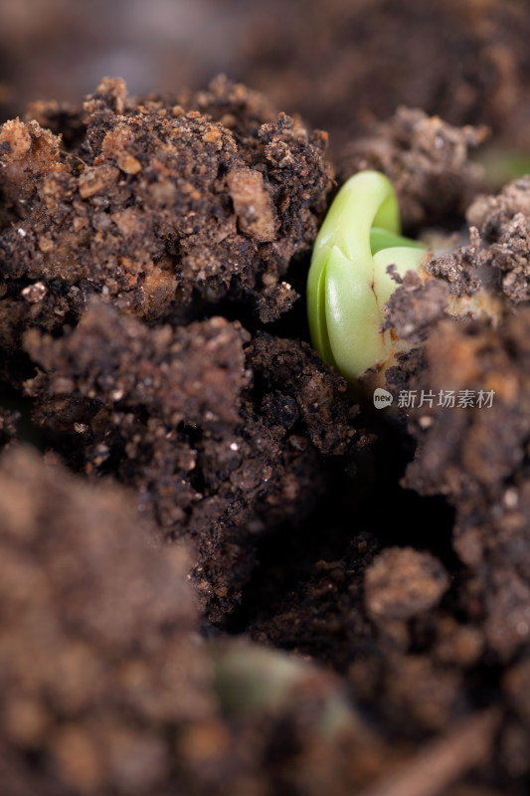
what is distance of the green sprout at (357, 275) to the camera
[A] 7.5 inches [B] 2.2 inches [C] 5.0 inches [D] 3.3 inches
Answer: B
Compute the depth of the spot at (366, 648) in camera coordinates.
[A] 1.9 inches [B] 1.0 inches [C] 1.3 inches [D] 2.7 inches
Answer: A
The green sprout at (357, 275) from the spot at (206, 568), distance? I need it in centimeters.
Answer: 1.7 centimeters
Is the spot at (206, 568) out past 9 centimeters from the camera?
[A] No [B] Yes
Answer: A
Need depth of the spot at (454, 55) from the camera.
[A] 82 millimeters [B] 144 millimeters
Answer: A
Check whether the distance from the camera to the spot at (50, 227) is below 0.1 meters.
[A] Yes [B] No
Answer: A
